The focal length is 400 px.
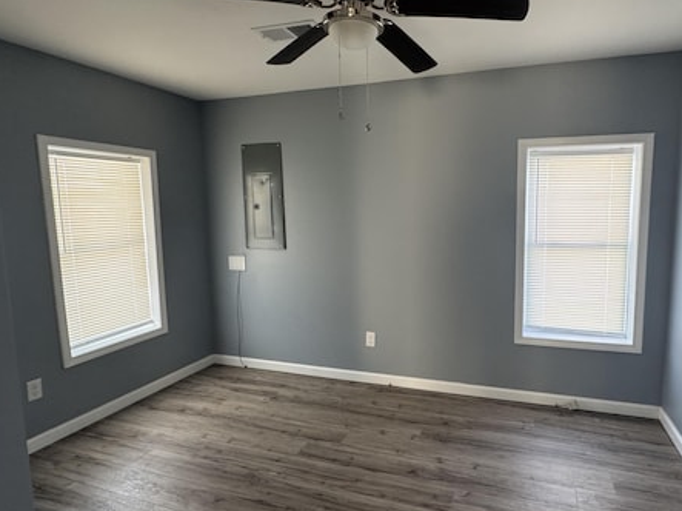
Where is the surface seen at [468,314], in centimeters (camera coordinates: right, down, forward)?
(106, 48, 314)

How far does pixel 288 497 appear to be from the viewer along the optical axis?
88.2 inches

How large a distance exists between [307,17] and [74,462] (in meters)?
3.01

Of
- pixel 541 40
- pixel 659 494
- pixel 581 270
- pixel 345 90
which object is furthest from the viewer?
pixel 345 90

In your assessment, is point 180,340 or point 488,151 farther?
point 180,340

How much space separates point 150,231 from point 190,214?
1.38 feet

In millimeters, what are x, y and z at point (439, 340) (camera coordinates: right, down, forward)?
(850, 718, 3269)

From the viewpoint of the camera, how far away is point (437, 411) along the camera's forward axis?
300 centimetres

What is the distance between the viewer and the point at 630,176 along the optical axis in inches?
101

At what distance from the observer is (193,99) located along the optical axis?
4.01 m

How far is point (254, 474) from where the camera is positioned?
2.47m

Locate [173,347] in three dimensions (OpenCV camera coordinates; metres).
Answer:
(-1.47, 0.84, 3.92)

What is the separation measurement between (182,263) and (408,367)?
7.53 ft

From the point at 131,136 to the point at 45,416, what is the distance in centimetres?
211

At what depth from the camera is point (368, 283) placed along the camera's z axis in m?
3.51

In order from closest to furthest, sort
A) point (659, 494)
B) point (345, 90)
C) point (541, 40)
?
point (659, 494)
point (541, 40)
point (345, 90)

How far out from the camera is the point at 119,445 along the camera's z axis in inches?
116

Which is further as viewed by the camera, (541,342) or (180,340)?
(180,340)

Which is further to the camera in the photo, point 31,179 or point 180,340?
point 180,340

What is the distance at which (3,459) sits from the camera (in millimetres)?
1470

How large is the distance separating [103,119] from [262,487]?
2826mm

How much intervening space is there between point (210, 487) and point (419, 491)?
1.18 meters

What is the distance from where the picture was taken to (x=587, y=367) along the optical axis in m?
2.78
